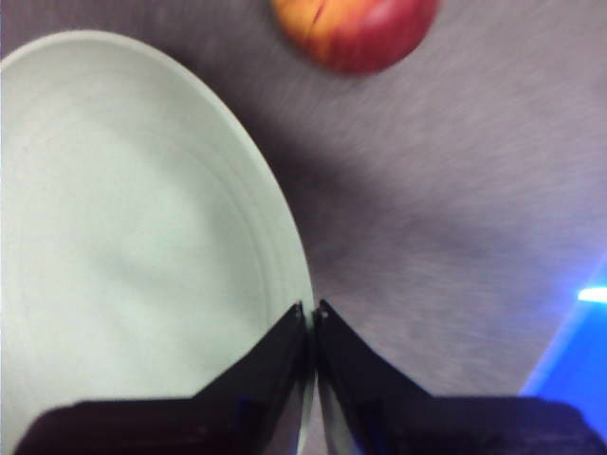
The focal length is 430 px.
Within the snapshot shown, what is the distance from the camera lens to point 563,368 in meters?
0.19

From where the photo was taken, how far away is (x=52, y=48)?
0.508 feet

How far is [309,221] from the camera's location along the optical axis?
21.2 centimetres

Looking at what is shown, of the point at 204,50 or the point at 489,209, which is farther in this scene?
the point at 204,50

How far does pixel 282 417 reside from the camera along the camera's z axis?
8.7cm

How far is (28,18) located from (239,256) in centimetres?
21.2

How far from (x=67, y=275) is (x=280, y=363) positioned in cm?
15.6

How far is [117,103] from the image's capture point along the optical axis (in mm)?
165

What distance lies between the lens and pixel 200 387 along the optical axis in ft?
0.58

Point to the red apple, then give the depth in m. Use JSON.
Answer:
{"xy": [355, 29], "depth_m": 0.167}

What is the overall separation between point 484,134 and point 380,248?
7.1 cm

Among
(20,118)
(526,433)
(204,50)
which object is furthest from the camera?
(204,50)

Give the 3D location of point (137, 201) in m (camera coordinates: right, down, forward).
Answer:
(-0.073, -0.011, 0.182)

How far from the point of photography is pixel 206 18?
0.740 feet

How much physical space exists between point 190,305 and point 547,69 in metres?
0.19

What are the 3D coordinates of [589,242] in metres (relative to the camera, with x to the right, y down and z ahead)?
(0.123, 0.006, 0.191)

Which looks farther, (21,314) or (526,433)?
(21,314)

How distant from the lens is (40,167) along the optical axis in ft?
0.62
